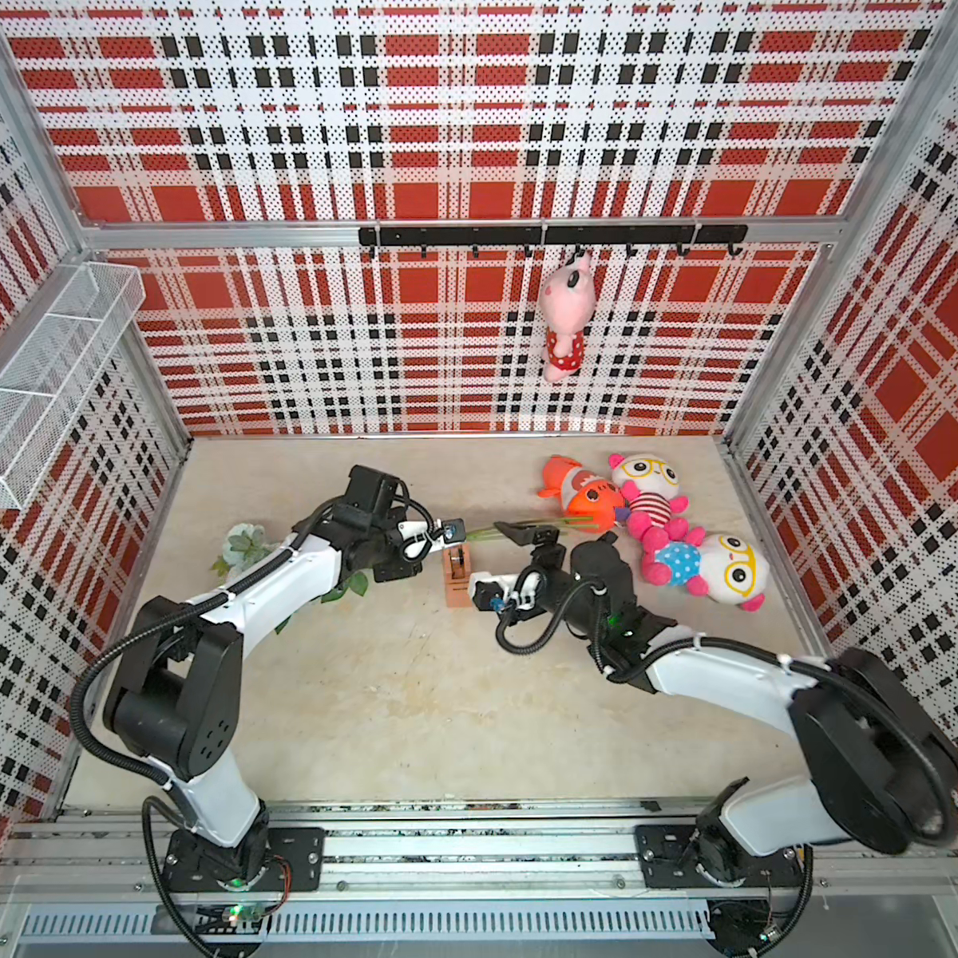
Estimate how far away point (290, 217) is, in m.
0.907
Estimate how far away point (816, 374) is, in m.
1.026
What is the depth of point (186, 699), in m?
0.467
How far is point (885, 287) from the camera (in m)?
0.864
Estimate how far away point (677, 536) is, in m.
1.020
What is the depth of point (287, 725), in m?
0.869
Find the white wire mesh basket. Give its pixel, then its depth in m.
(89, 319), 0.796 m
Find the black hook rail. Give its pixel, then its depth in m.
(373, 236), 0.896 m
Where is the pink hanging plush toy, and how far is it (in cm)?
(567, 294), 91.5 cm
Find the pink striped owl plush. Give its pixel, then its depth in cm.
(650, 484), 106.3 cm
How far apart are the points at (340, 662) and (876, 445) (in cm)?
88.8
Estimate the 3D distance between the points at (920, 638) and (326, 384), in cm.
105.8
